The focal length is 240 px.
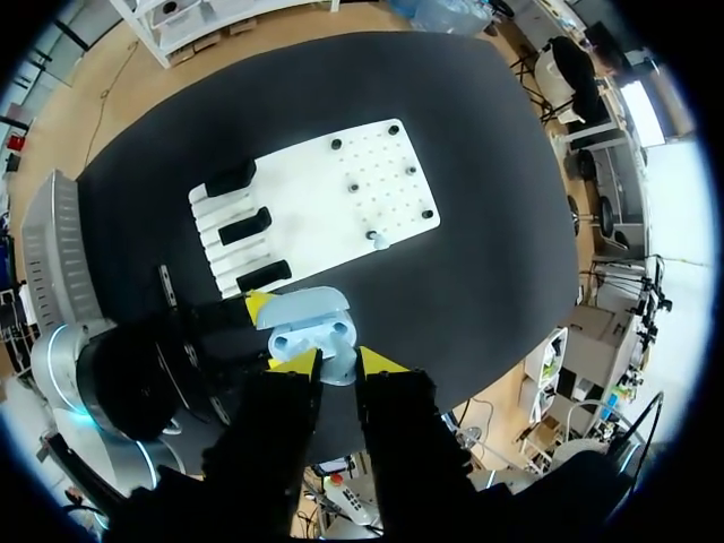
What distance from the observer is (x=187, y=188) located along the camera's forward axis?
0.251 metres

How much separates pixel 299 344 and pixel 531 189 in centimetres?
45.7

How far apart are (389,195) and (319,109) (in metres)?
0.150

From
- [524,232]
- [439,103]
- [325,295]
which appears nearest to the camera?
[325,295]

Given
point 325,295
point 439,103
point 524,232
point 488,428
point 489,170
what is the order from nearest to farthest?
point 325,295
point 439,103
point 489,170
point 524,232
point 488,428

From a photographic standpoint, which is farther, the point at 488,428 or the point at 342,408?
the point at 488,428

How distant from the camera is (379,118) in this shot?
0.278 metres

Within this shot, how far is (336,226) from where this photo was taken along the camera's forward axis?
0.922 ft

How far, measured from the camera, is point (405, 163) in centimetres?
28.6

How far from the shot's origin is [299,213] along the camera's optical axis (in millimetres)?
273

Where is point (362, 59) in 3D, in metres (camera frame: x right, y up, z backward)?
(0.022, 0.313, -0.265)

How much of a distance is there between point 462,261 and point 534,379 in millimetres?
1583

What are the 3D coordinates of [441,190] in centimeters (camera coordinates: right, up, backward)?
(12.9, 10.1, -30.1)

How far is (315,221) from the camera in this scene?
277mm

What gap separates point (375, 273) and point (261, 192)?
0.170 m

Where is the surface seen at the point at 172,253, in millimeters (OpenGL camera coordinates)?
(-232, 14, -255)

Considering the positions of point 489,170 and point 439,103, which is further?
point 489,170

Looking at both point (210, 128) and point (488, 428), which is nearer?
point (210, 128)

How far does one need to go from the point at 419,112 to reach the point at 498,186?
171 mm

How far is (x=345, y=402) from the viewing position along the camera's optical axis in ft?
1.026

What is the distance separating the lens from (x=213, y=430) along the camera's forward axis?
28.3 cm

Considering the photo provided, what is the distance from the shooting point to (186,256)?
259 mm

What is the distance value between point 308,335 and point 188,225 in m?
0.247
